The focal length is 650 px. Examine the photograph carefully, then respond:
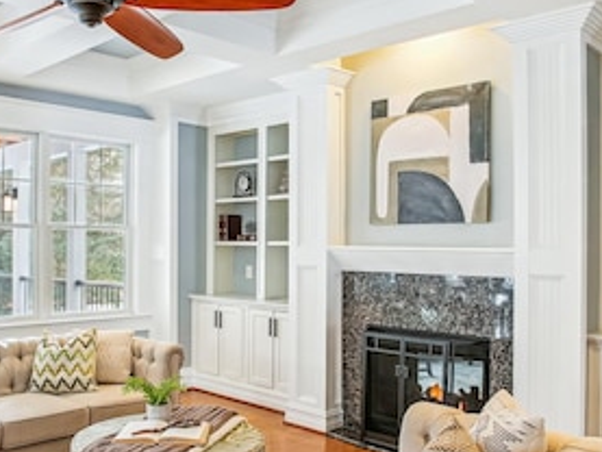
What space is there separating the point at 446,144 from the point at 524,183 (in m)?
0.84

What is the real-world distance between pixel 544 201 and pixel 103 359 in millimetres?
2965

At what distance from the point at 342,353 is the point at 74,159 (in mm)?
2999

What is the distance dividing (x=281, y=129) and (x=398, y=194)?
156 centimetres

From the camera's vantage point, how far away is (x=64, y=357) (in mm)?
4064

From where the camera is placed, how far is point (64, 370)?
159 inches

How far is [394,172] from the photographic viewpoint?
5.04 m

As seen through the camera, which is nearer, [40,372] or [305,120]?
[40,372]

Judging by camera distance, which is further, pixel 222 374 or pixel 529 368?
pixel 222 374

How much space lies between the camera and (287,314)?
218 inches

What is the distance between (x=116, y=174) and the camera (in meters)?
6.28

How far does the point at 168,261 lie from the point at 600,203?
3790 millimetres

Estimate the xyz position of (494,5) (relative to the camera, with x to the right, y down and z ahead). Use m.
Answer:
(1.05, -1.21, 3.75)

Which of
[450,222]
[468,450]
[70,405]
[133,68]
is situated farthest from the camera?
[133,68]

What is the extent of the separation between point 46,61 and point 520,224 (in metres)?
3.48

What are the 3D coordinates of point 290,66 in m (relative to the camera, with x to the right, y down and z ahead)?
(-0.10, -1.18, 4.92)

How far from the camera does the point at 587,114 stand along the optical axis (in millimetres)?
3949

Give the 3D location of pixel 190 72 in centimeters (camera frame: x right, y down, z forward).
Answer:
(-92, -125, 533)

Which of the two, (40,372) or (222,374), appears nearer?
(40,372)

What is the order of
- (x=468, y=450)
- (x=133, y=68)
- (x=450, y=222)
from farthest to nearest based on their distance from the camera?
1. (x=133, y=68)
2. (x=450, y=222)
3. (x=468, y=450)

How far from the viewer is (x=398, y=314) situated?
4854 mm

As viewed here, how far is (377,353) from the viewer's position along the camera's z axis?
4922 mm

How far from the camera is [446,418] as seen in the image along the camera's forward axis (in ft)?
7.83
